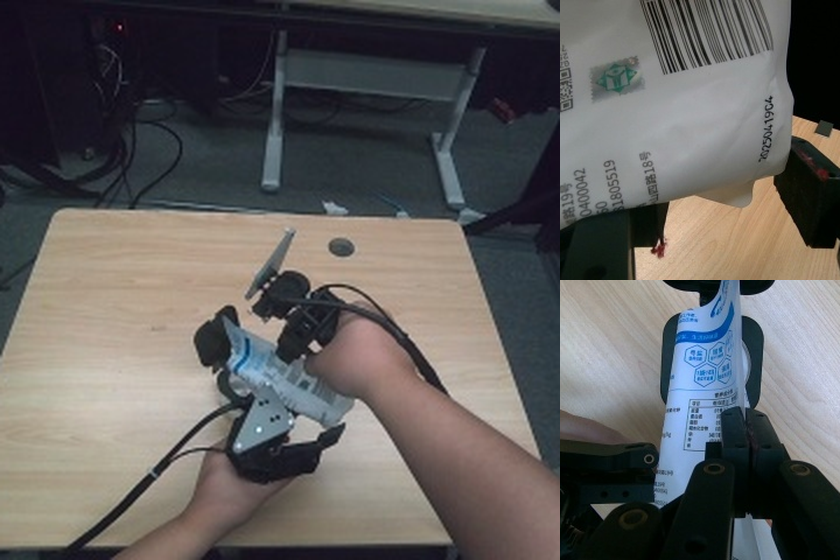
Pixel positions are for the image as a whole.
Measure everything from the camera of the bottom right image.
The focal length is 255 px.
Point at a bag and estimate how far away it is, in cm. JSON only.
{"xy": [707, 355], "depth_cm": 13.4}
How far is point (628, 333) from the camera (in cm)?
26.1
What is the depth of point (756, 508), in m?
0.09
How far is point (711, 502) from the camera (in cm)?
6.1
